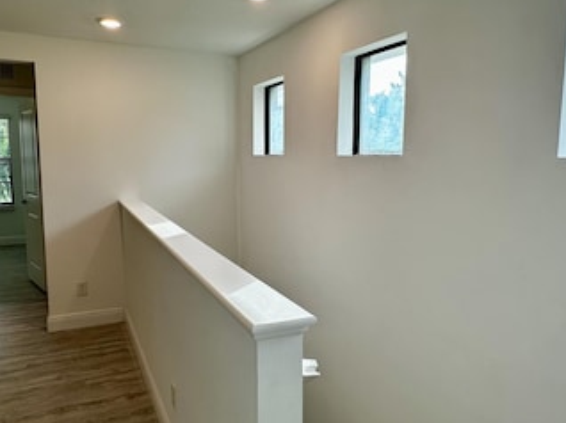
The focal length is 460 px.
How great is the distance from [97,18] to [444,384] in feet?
10.6

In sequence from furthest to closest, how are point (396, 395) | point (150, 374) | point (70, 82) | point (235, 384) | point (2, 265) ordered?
point (2, 265)
point (70, 82)
point (150, 374)
point (396, 395)
point (235, 384)

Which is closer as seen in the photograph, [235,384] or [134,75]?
[235,384]

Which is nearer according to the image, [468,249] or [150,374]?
[468,249]

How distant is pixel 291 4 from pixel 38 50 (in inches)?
86.9

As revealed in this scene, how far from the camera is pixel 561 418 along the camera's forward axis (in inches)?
63.6

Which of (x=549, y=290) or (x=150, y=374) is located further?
(x=150, y=374)

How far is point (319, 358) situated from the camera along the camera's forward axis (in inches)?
130

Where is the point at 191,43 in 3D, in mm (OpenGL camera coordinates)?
(-781, 1453, -4031)

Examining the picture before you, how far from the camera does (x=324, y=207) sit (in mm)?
3109

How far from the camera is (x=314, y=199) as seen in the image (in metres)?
3.24

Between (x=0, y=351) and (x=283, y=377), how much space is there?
3392 mm

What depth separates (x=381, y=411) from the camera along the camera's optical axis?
2.64 metres

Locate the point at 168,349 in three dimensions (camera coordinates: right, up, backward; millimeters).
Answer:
(-585, -712, -2399)

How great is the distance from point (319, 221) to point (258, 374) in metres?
2.09

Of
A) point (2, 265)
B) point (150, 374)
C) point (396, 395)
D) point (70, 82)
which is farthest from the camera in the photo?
point (2, 265)

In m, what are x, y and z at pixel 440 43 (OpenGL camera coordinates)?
(0.72, 0.77, -2.09)

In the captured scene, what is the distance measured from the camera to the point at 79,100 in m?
4.01

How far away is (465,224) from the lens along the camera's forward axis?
1.98 meters

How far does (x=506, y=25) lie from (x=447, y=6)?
0.35m

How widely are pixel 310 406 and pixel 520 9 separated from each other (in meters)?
2.93

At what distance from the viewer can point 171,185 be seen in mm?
4406

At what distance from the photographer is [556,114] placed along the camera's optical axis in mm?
1597
